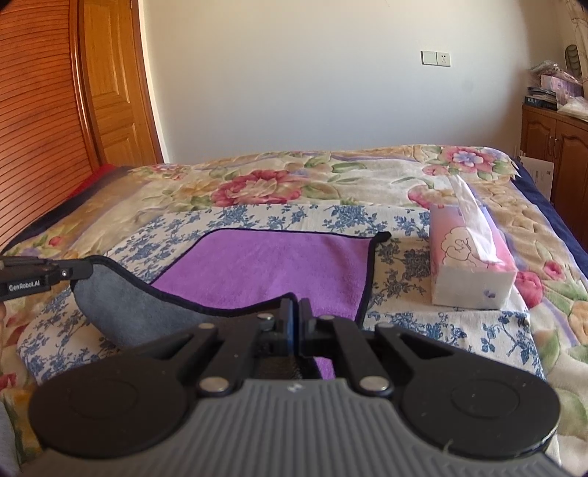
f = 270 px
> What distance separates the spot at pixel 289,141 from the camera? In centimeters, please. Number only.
158.4
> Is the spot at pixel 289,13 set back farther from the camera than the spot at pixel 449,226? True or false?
True.
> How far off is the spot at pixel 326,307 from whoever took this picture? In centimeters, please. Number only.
26.3
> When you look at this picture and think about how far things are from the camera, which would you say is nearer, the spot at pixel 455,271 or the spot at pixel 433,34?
spot at pixel 455,271
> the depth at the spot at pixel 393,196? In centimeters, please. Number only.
54.3
